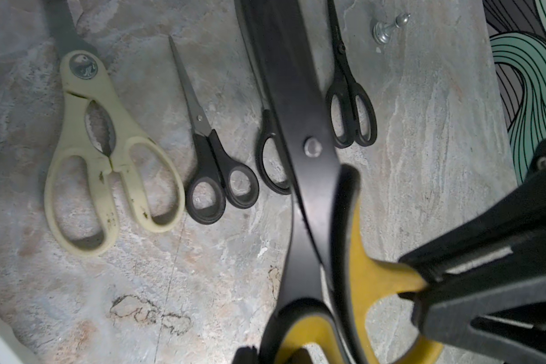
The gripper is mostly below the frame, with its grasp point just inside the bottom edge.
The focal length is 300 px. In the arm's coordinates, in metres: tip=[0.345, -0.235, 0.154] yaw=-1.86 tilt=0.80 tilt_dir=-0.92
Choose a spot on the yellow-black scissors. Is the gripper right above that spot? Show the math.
Yellow-black scissors: at (87, 85)
Going straight down, the gripper lands at: (166, 290)
Error right in the image ≈ -0.061 m
Error up in the image ≈ 0.130 m
Image right, in the arm's axes = (cos(yaw), sin(yaw)) = (cos(-1.86), sin(-1.86)) = (-0.285, -0.958)
Image up, in the arm's axes = (-sin(yaw), cos(yaw)) = (0.958, -0.285)
Move = error right × image right + error up × image up = -0.061 × (-0.285, -0.958) + 0.130 × (0.958, -0.285) = (0.142, 0.021) m
New position = tip + move = (0.345, -0.235) + (0.142, 0.021) = (0.487, -0.214) m
Distance to move = √(0.142² + 0.021²) = 0.144 m
Lined up (within 0.02 m)? 0.144 ≥ 0.02, so no
